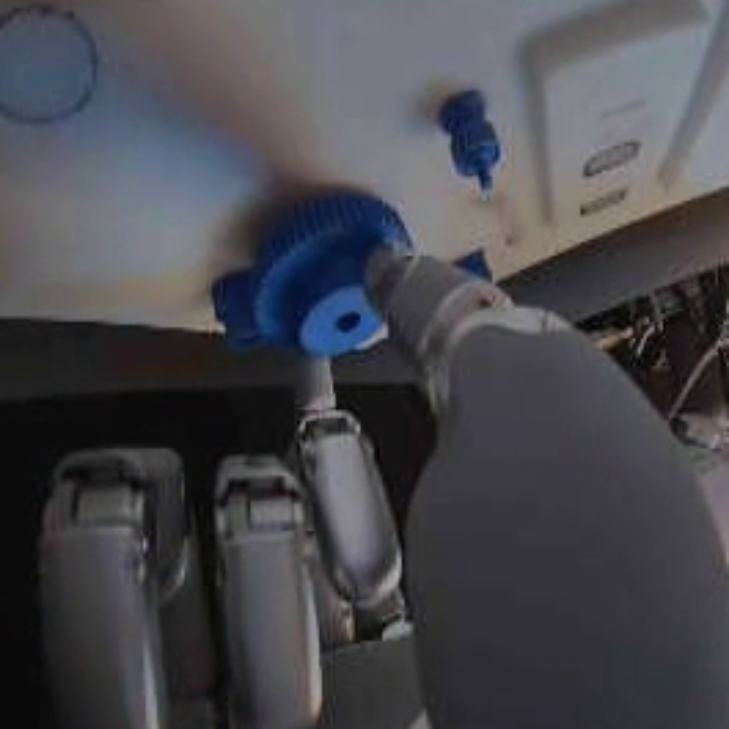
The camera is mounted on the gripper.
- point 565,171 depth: 0.13 m
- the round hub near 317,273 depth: 0.13 m
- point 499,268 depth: 0.23 m
